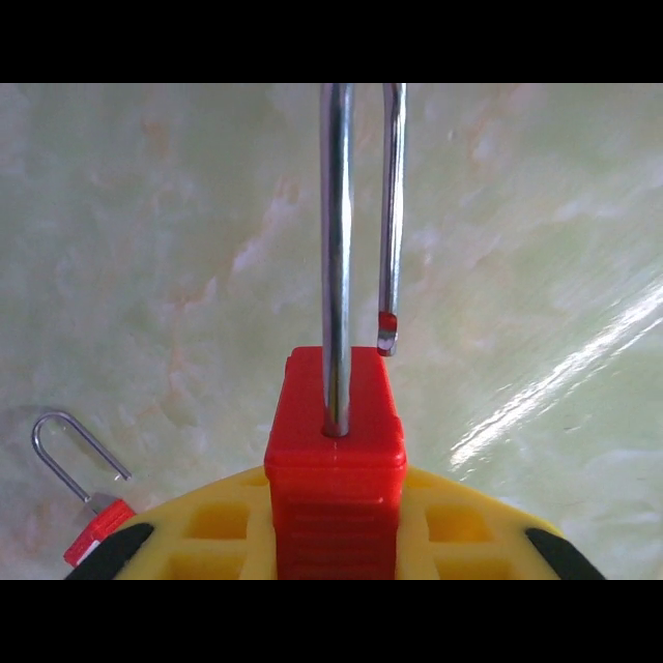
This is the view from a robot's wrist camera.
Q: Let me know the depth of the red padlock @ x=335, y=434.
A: 6 cm.
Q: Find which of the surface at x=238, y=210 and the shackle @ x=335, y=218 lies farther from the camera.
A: The surface at x=238, y=210.
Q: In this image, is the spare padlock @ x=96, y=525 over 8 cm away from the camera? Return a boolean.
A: True
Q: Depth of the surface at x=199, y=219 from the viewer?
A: 16 cm.
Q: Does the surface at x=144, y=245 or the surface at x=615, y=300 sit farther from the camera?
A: The surface at x=144, y=245.
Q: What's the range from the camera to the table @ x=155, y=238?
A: 17 cm.
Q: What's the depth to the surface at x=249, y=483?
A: 8 cm.
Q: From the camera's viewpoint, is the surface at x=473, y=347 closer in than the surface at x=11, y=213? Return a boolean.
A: True
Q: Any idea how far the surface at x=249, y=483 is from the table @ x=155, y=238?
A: 13 cm.
